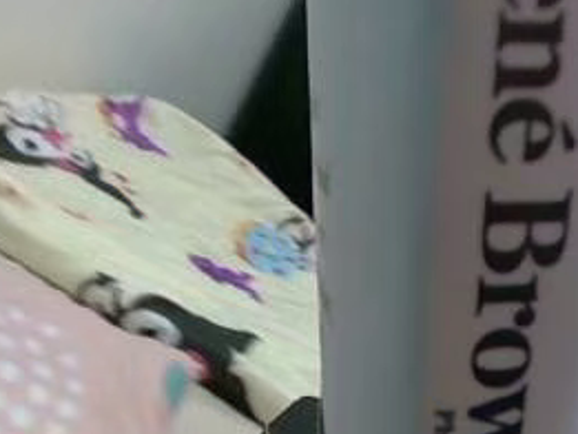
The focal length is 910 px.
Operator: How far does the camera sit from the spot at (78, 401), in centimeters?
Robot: Around 60.2 centimeters.
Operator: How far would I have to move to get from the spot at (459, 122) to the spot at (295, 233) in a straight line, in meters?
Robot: That's roughly 1.240 meters.
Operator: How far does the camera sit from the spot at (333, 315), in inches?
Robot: I'd estimate 2.5 inches.
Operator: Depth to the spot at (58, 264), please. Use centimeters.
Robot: Its depth is about 88.9 centimeters.
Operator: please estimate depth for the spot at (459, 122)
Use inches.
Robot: 1.8 inches or so.
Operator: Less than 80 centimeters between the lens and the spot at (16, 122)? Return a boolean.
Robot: False
